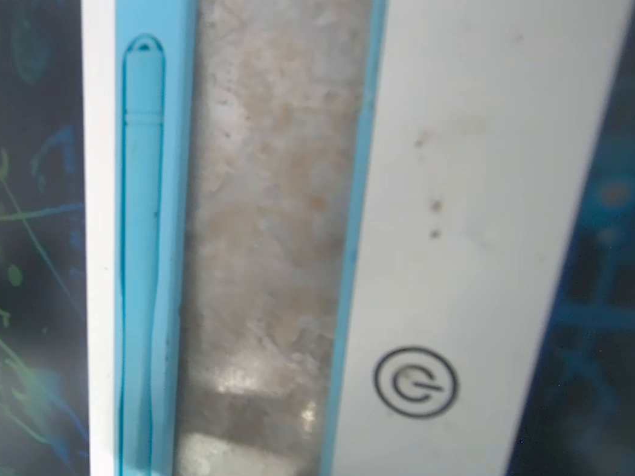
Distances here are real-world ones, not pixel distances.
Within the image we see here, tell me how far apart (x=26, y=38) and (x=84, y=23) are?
0.057 feet

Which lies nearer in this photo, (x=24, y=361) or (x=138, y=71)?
(x=138, y=71)

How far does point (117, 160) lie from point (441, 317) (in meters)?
0.07

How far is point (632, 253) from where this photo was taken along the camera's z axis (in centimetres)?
7.3

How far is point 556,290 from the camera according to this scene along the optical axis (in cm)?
7.4

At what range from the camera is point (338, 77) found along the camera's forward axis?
0.08m

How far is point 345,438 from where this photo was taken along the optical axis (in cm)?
8.2

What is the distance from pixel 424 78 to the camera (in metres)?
0.07

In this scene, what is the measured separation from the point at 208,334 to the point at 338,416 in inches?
1.34

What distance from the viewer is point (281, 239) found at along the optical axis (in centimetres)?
8.7

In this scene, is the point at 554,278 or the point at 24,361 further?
the point at 24,361

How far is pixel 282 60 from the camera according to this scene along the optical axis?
3.13 inches

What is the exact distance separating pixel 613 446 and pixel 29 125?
0.13 meters

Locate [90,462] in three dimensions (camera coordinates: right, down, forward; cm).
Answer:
(-6.4, 6.0, 10.0)

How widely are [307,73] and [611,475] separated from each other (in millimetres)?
79

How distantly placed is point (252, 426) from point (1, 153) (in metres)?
0.09

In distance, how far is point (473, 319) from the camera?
76mm

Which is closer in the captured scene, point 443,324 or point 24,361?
point 443,324

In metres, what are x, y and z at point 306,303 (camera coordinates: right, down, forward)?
(-0.003, 0.013, 0.089)

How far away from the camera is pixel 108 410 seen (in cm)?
9.5

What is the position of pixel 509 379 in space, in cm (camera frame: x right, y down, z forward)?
(3.0, 2.2, 7.7)
